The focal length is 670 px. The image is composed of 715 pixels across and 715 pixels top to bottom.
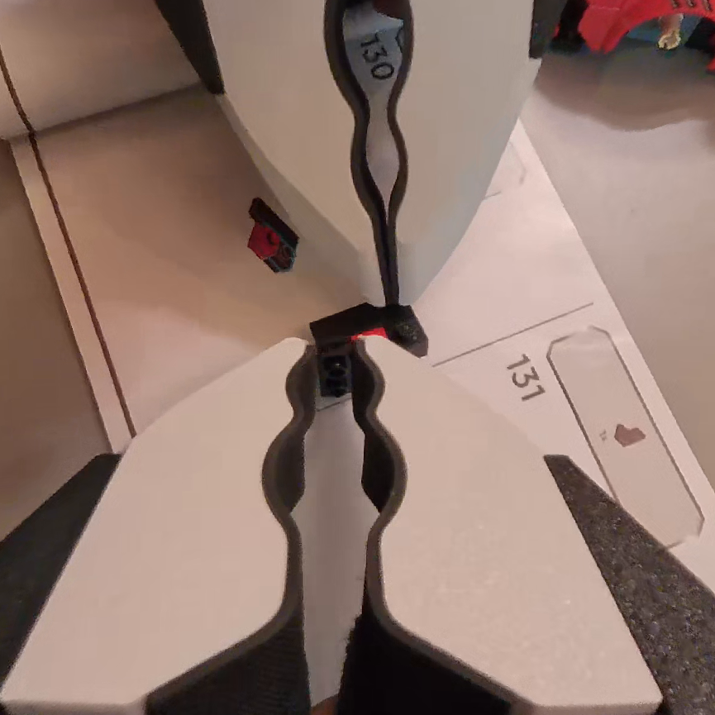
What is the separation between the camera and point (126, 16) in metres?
0.168

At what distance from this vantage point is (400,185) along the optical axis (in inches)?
5.27

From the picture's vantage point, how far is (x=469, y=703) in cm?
6.5

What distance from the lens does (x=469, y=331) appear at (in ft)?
0.543

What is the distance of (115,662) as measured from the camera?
6.5 centimetres

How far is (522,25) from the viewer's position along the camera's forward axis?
12.0 cm

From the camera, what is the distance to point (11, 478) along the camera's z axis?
0.151 metres

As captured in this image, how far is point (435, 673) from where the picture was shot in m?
0.066

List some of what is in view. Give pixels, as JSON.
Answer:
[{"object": "plate", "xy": [367, 321]}]
